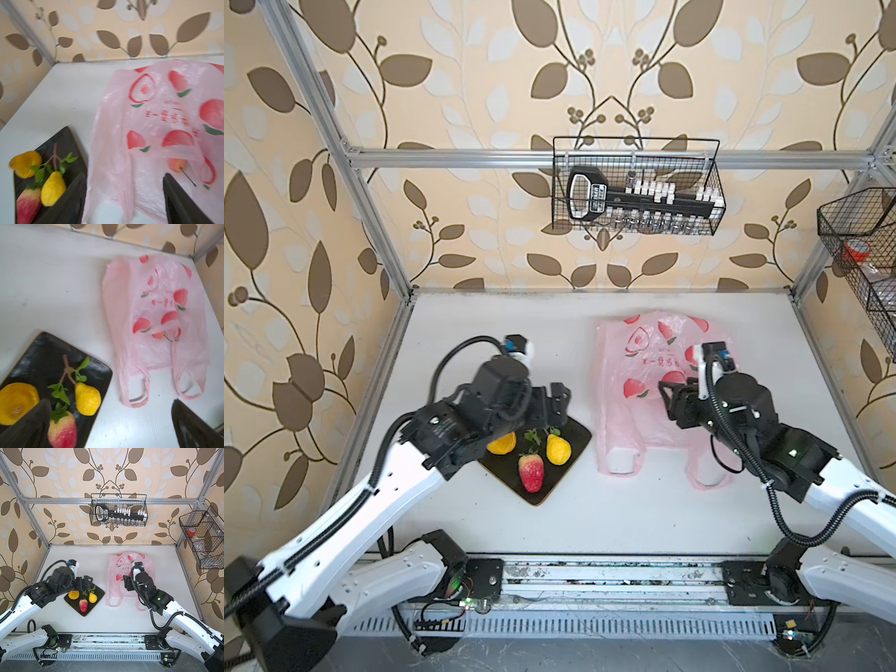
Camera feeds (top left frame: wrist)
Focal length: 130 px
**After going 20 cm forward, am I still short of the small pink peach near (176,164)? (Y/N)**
N

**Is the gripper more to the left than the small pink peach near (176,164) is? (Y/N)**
Y

